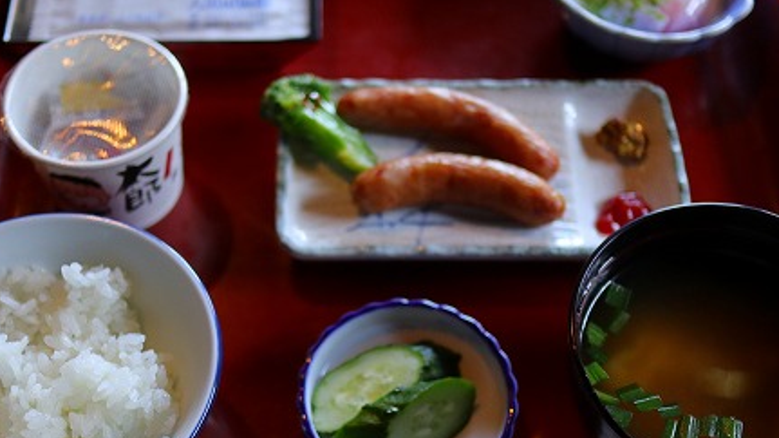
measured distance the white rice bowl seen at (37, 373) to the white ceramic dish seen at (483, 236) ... 181 millimetres
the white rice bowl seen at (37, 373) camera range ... 441 millimetres
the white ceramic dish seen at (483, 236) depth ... 518 millimetres
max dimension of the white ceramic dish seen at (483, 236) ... 165 millimetres
